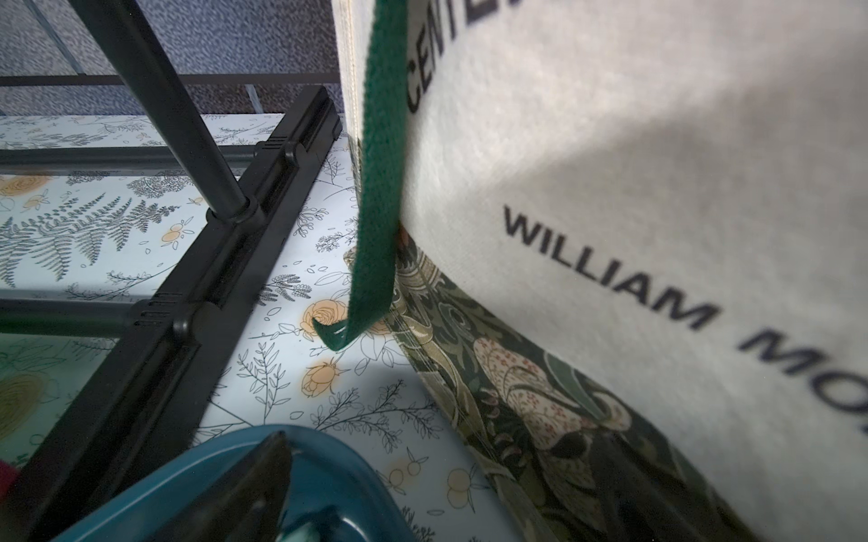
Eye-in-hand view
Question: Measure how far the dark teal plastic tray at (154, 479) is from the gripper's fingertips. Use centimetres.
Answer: Around 8.6 centimeters, I'd say.

